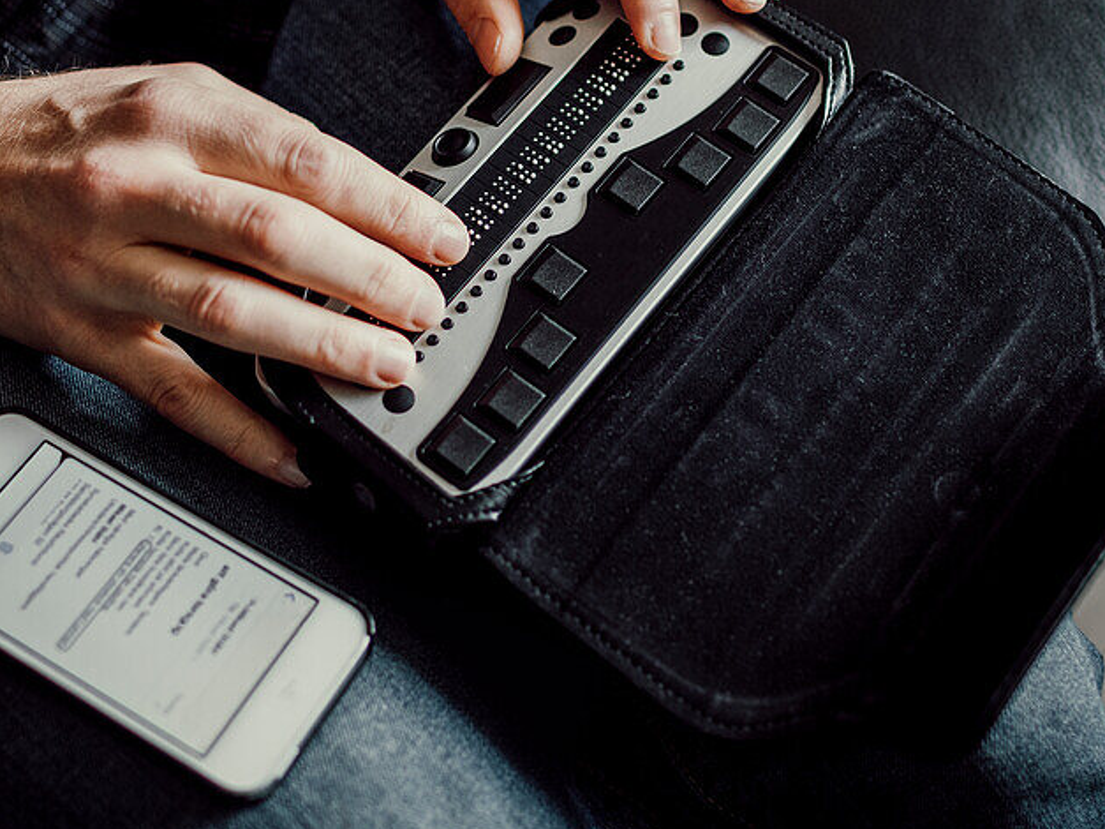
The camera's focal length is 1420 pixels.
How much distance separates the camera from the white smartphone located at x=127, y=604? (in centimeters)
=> 35.0
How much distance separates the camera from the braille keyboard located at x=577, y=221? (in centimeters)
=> 37.5
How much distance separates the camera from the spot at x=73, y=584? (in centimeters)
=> 35.2
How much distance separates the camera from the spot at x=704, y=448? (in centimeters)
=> 34.6
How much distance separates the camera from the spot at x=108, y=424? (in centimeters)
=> 38.5
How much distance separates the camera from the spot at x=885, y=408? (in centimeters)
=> 35.1
